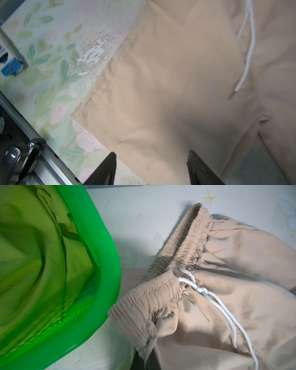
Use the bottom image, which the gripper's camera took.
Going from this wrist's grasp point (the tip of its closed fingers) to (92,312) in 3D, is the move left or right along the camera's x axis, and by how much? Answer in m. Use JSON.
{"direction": "left", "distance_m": 0.045}

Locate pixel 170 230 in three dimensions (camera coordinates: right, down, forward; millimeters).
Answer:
(52, -103, 210)

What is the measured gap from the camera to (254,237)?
21.7 centimetres

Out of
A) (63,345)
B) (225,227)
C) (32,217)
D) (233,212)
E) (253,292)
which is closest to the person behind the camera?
(63,345)

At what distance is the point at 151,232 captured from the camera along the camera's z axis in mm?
203

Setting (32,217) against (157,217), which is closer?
(32,217)

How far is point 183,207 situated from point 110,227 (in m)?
0.15

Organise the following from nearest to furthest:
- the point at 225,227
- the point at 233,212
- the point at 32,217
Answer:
the point at 32,217
the point at 225,227
the point at 233,212

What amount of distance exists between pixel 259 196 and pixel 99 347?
47.8cm

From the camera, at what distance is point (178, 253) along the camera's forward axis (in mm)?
191

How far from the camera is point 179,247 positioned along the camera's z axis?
20.1 centimetres

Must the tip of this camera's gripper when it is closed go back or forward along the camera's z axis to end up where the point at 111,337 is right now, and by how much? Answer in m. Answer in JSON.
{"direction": "forward", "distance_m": 0.085}

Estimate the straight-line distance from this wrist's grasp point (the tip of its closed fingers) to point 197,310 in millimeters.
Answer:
122

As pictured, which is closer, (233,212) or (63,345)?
(63,345)

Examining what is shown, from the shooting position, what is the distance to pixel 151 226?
0.20 m

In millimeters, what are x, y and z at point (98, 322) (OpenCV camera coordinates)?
(-39, 31, 90)

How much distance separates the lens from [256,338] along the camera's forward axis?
0.643ft

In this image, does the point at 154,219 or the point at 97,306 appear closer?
the point at 97,306

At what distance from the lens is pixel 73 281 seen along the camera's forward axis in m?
0.15

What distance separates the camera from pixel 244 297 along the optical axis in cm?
19.2

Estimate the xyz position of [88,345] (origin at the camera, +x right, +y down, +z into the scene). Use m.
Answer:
(-0.092, 0.094, 0.172)

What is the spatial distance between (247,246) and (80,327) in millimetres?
316

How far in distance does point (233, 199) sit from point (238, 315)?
24.8 centimetres

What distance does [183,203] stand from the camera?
0.22 m

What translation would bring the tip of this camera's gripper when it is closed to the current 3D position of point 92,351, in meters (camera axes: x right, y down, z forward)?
(-0.086, 0.052, 0.079)

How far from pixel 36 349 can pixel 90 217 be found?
116 mm

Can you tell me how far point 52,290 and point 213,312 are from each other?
251 millimetres
